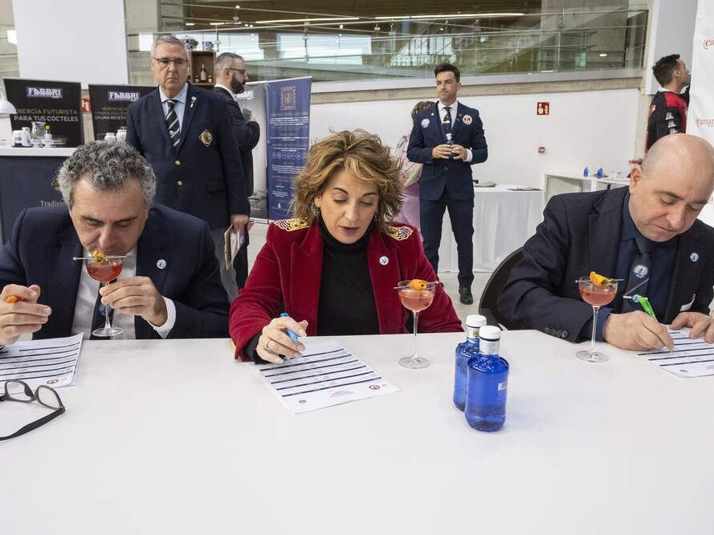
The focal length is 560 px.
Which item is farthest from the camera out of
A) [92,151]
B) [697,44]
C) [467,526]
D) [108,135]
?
[108,135]

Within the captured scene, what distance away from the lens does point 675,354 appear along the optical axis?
4.82 ft

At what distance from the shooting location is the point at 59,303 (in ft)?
5.55

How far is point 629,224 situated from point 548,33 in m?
7.16

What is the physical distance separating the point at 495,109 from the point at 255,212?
3619mm

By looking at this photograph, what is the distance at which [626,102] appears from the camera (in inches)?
313

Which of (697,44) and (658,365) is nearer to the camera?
(658,365)

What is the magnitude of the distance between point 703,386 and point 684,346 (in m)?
0.26

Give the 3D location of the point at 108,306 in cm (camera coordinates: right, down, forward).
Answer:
(-74, 12, 166)

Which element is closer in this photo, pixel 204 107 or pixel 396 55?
pixel 204 107

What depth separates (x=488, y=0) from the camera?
884 centimetres

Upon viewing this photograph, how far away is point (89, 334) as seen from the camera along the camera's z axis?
1.74 metres

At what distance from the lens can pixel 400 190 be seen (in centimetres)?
185

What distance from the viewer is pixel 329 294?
1810 mm

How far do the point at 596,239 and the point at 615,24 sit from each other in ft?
24.6

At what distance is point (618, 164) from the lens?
8107 millimetres

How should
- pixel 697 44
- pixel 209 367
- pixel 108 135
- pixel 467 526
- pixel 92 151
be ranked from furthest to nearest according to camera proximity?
pixel 108 135
pixel 697 44
pixel 92 151
pixel 209 367
pixel 467 526

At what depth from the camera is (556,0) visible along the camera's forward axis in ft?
27.4

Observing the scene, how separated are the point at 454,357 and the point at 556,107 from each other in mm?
7314

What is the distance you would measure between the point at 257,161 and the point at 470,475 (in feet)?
21.1

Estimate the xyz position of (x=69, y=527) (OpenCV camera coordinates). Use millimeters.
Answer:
(-408, 369, 793)

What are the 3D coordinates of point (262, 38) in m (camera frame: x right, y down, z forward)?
(-1.40, -3.38, 8.27)

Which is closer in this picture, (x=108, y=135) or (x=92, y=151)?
(x=92, y=151)
